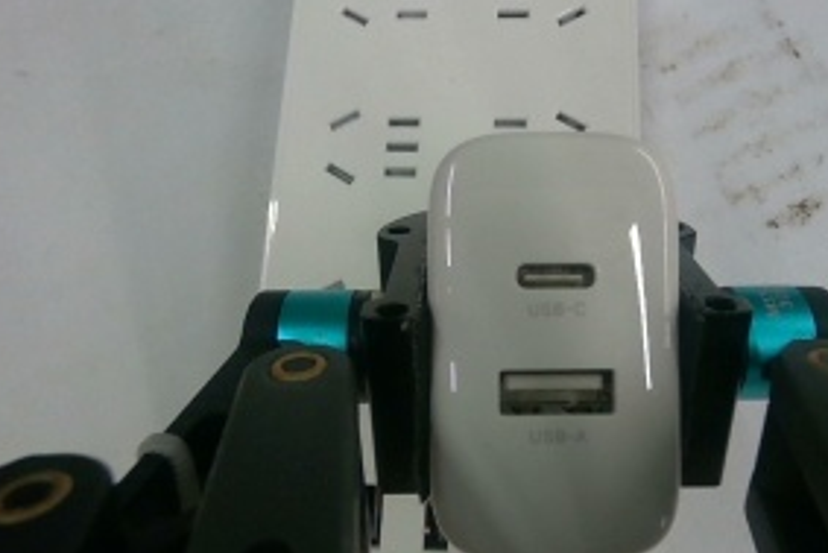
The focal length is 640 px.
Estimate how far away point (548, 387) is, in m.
0.089
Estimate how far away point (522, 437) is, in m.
0.088
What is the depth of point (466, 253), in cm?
9.1
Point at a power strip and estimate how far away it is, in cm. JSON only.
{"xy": [460, 45], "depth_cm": 15.4}
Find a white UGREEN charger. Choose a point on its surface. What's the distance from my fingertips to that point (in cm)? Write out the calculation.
Where the fingertips would meet: at (529, 335), depth ≈ 11.2 cm
White UGREEN charger: at (551, 215), depth ≈ 9.2 cm
Forward = object depth - fingertip depth = 9.2 - 11.2 = -2.0 cm
Right of the fingertips ≈ 0.2 cm
Down from the fingertips ≈ -1.8 cm
Distance = sqrt(forward^2 + right^2 + down^2) = sqrt((-2.0)^2 + 0.2^2 + (-1.8)^2) = 2.7 cm
